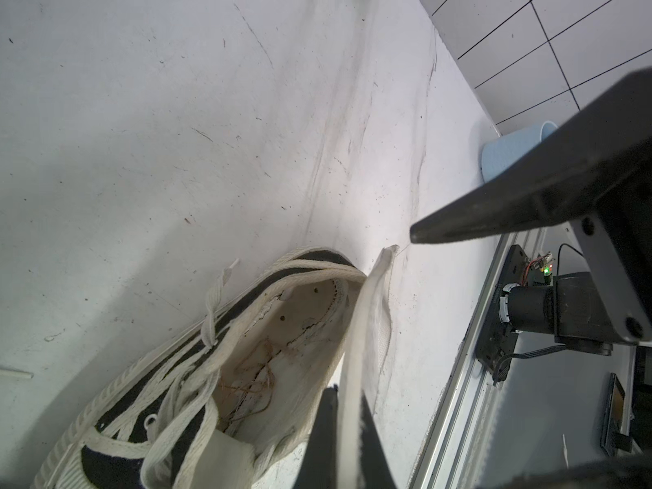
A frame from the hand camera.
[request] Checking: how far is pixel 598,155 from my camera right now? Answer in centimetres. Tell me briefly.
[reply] 7.4 centimeters from the camera.
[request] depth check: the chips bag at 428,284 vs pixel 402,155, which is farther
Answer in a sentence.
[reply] I don't see any chips bag in this image.
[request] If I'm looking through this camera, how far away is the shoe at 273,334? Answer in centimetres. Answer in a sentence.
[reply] The depth is 22.0 centimeters.
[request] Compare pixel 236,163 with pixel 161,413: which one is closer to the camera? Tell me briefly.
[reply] Pixel 161,413.
